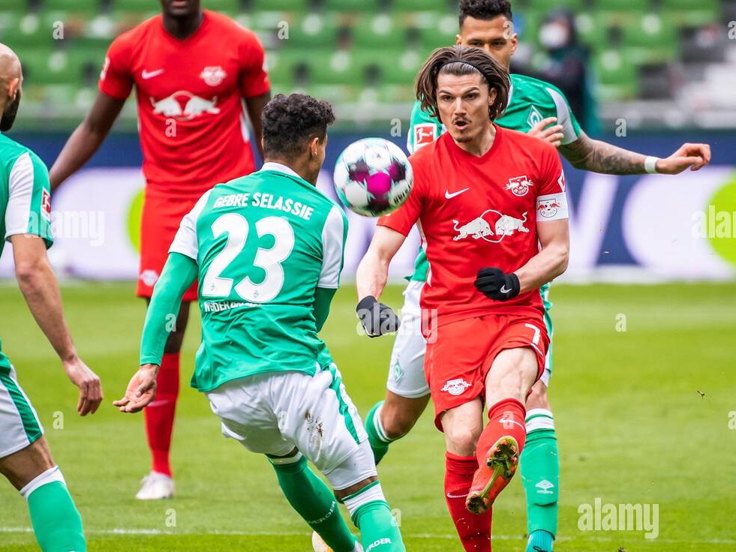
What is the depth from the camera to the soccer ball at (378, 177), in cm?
546.1
